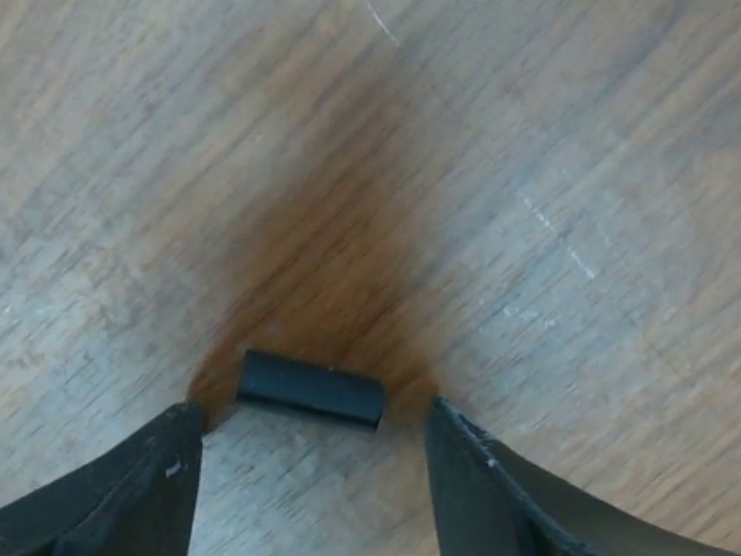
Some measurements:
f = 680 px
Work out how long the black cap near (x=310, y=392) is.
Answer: 1.2 inches end to end.
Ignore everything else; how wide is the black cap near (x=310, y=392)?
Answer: 0.4 inches
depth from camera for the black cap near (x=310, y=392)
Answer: 5.7 inches, roughly.
